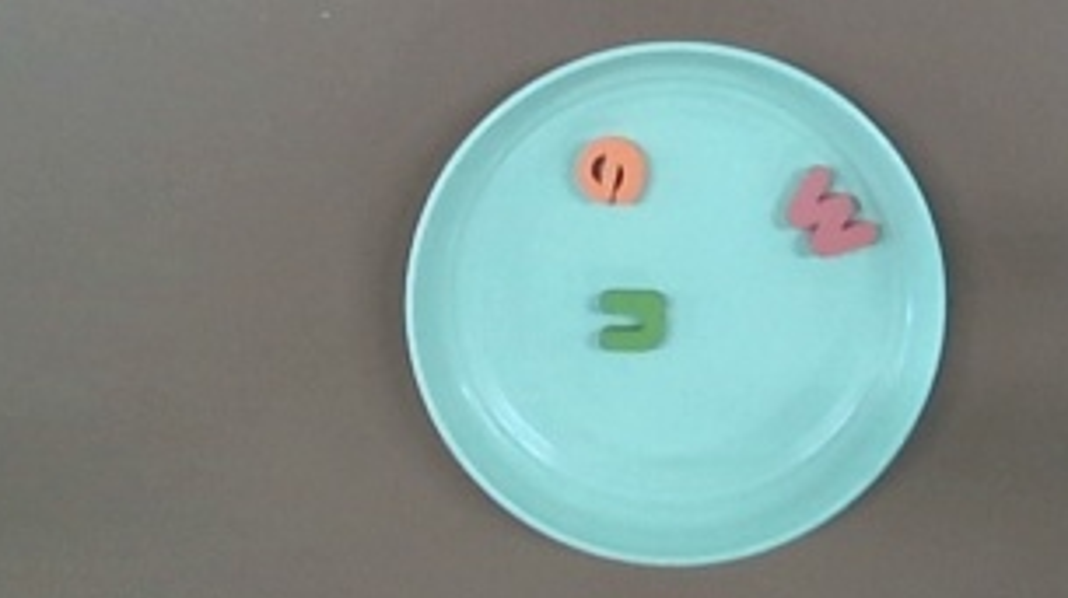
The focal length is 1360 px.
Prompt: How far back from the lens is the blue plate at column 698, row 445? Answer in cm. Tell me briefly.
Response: The blue plate at column 698, row 445 sits 53 cm from the camera.

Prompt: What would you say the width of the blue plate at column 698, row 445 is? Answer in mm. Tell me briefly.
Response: Width-wise, the blue plate at column 698, row 445 comes in at 198 mm.

